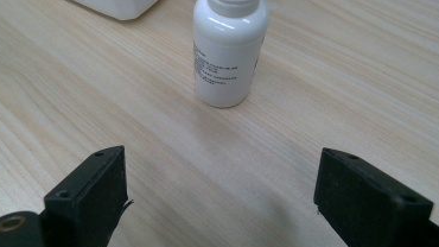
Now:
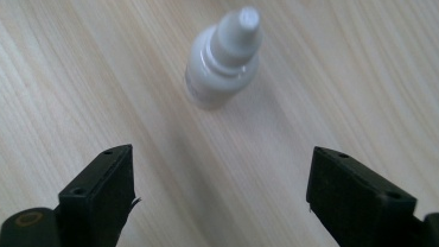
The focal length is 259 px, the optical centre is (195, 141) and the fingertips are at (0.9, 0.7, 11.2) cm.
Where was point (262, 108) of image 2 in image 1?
[288, 89]
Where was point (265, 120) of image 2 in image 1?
[297, 97]
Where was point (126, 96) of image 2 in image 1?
[139, 123]
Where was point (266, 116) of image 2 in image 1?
[296, 93]
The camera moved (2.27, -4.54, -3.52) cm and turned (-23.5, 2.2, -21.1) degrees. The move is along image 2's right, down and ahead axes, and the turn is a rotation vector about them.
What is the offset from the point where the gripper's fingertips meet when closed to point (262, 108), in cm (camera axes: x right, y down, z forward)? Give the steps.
Same point in image 1: (288, 89)
Lens distortion: small
Without the rotation = (288, 89) rotated by (23.5, -2.2, 21.1) degrees = (326, 10)
Disparity in y = 10 - 108 = -98 px
Pixels from centre = 10 - 141 = -131 px
Depth = (focal length × move down - pixels from centre × move ahead) / disparity = (259 × (-4.54) - (-131) × (-3.52)) / (-98) = (-1175.86 - 461.12) / (-98) = -1636.98 / (-98) = 16.7 cm
Right of the camera = (x - centre x) × depth / focal length = (262 - 195) × 16.7 / 259 = 4.3 cm
Down from the camera = (y - centre y) × depth / focal length = (108 - 141) × 16.7 / 259 = -2.1 cm
Offset = (right, down, depth) - fingertips = (4.3, -2.1, 16.7) - (0.9, 0.7, 11.2) = (3.4, -2.8, 5.5) cm
Would the fingertips close on that exact spot? no
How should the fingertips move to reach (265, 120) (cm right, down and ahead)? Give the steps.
Same point in image 1: (297, 97)
Lens distortion: small
Without the rotation = (297, 97) rotated by (23.5, -2.2, 21.1) degrees = (330, 23)
Disparity in y = 23 - 120 = -97 px
Pixels from centre = 23 - 141 = -118 px
Depth = (focal length × move down - pixels from centre × move ahead) / disparity = (259 × (-4.54) - (-118) × (-3.52)) / (-97) = (-1175.86 - 415.36) / (-97) = -1591.22 / (-97) = 16.4 cm
Right of the camera = (x - centre x) × depth / focal length = (265 - 195) × 16.4 / 259 = 4.4 cm
Down from the camera = (y - centre y) × depth / focal length = (120 - 141) × 16.4 / 259 = -1.3 cm
Offset = (right, down, depth) - fingertips = (4.4, -1.3, 16.4) - (0.9, 0.7, 11.2) = (3.5, -2.0, 5.2) cm
Would the fingertips close on that exact spot? no
